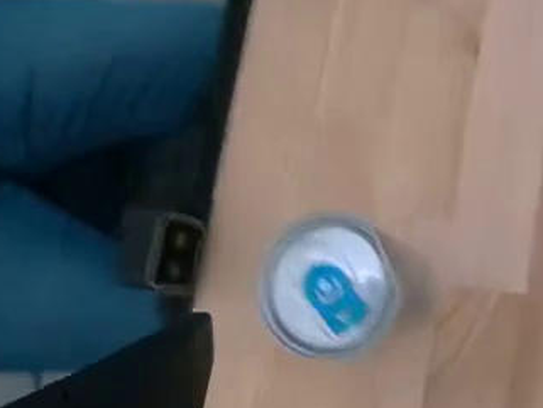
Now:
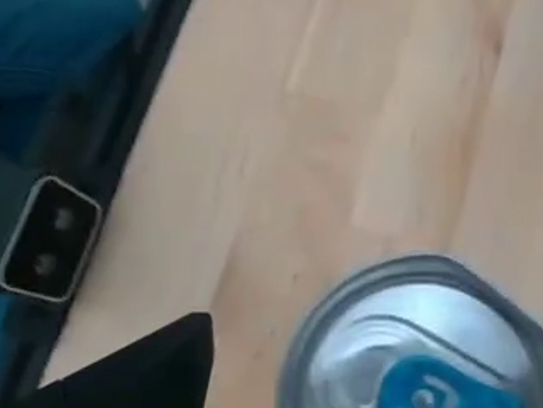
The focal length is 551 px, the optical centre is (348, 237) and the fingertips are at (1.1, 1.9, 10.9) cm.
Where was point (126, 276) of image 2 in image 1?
[225, 267]
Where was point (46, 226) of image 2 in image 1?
[172, 245]
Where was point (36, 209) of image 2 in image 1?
[166, 238]
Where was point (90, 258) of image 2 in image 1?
[200, 257]
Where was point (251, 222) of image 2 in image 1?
[304, 218]
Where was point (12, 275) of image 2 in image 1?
[157, 279]
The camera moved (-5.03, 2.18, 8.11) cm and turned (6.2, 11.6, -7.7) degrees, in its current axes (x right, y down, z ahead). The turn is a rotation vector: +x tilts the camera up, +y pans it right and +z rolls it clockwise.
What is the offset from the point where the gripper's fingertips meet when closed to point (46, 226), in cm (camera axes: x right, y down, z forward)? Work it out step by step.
Same point in image 1: (172, 245)
Lens distortion: small
Corrected for the turn = (172, 245) rotated by (-6.2, -11.6, 7.7) degrees = (34, 274)
Disparity in y = 274 - 226 = 48 px
Pixels from centre = 274 - 237 = 37 px
Depth = (focal length * move down - pixels from centre * move ahead) / disparity = (551 * 2.18 - 37 * 8.11) / 48 = (1201.18 - 300.07) / 48 = 901.11 / 48 = 18.8 cm
Right of the camera = (x - centre x) * depth / focal length = (46 - 348) * 18.8 / 551 = -10.3 cm
Down from the camera = (y - centre y) * depth / focal length = (226 - 237) * 18.8 / 551 = -0.4 cm
From the fingertips = (right, down, depth) - fingertips = (-10.3, -0.4, 18.8) - (1.1, 1.9, 10.9) = (-11.4, -2.3, 7.9) cm
Between the fingers? no
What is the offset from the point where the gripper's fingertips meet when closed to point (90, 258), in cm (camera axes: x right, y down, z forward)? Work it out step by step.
Same point in image 1: (200, 257)
Lens distortion: small
Corrected for the turn = (200, 257) rotated by (-6.2, -11.6, 7.7) degrees = (64, 291)
Disparity in y = 291 - 258 = 33 px
Pixels from centre = 291 - 237 = 54 px
Depth = (focal length * move down - pixels from centre * move ahead) / disparity = (551 * 2.18 - 54 * 8.11) / 33 = (1201.18 - 437.94) / 33 = 763.24 / 33 = 23.1 cm
Right of the camera = (x - centre x) * depth / focal length = (90 - 348) * 23.1 / 551 = -10.8 cm
Down from the camera = (y - centre y) * depth / focal length = (258 - 237) * 23.1 / 551 = 0.9 cm
From the fingertips = (right, down, depth) - fingertips = (-10.8, 0.9, 23.1) - (1.1, 1.9, 10.9) = (-11.9, -1.0, 12.2) cm
Between the fingers? no
